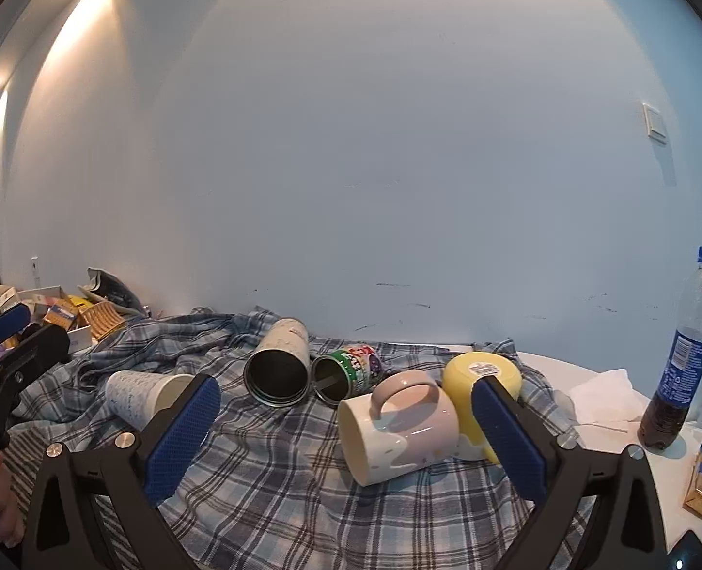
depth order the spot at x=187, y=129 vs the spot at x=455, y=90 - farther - the spot at x=187, y=129
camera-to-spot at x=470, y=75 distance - 43 centimetres
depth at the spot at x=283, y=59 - 47 centimetres
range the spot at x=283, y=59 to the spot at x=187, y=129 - 26 centimetres
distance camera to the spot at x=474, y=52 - 41 centimetres
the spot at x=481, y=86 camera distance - 43 centimetres
